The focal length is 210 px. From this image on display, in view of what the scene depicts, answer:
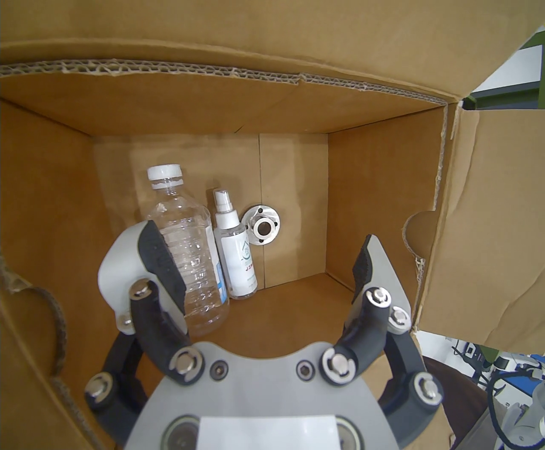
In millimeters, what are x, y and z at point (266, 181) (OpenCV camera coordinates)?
(2, -51, 232)

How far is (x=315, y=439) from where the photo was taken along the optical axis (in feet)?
0.14

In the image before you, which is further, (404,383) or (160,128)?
(160,128)

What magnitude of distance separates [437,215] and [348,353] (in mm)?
161

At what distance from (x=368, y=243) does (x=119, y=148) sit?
0.21 metres

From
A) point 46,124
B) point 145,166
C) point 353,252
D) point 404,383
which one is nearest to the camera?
point 404,383

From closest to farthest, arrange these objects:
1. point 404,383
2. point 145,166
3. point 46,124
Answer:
point 404,383 → point 46,124 → point 145,166

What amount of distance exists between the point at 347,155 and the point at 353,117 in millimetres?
56

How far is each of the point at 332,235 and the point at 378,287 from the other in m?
0.19

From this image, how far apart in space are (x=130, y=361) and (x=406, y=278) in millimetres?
224

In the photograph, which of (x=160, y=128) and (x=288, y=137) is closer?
(x=160, y=128)

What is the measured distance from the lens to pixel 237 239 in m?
0.19

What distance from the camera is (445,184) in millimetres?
151

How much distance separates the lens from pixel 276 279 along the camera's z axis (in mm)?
270

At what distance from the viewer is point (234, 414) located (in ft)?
0.15

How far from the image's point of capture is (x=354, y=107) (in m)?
0.15

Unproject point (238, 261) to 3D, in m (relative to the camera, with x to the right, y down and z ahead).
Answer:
(-0.025, 0.032, 0.192)

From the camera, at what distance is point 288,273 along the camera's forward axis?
0.27 m

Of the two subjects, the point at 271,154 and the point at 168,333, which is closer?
the point at 168,333

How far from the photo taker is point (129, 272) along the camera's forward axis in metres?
0.08

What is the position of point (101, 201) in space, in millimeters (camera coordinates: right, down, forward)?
(-144, -22, 173)

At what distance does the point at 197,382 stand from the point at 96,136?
0.21m

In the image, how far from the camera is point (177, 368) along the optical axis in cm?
5.5
